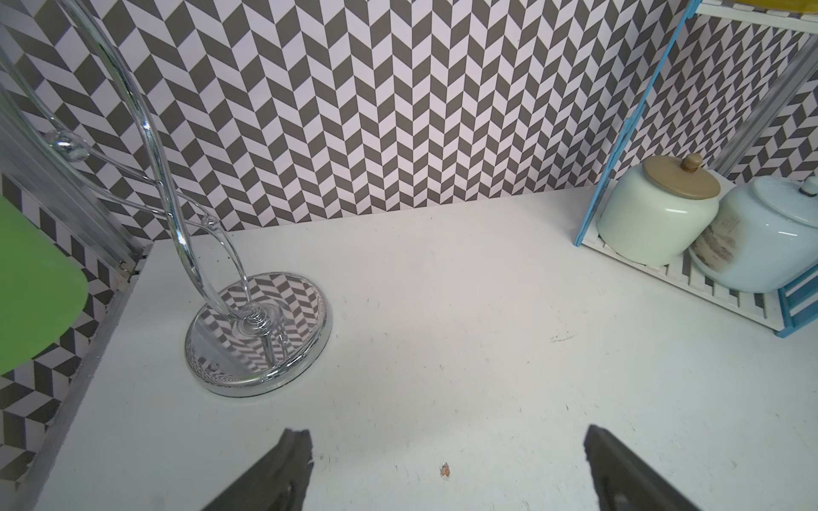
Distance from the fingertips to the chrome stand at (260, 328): 30.3 cm.
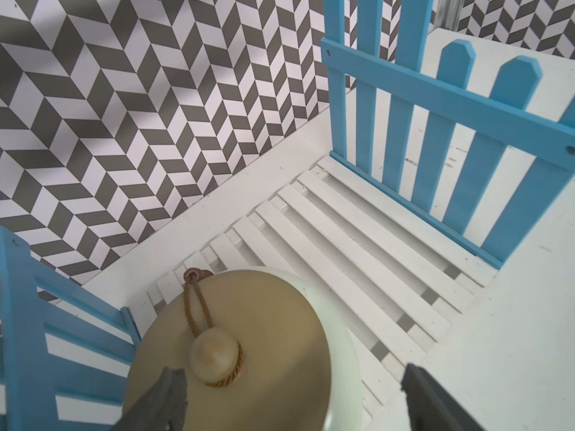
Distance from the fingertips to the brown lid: 4.1 cm.
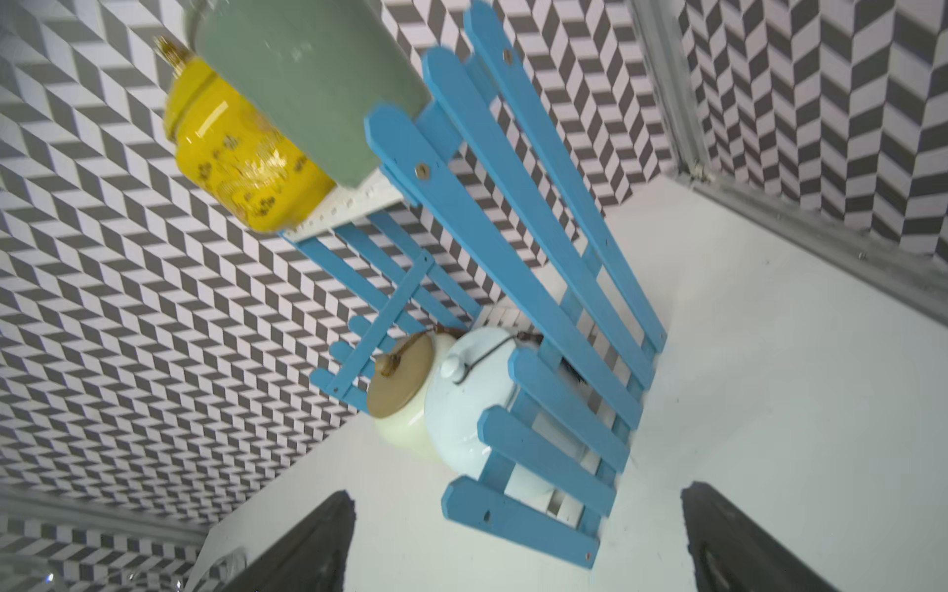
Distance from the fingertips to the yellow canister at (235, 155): 25.7 cm.
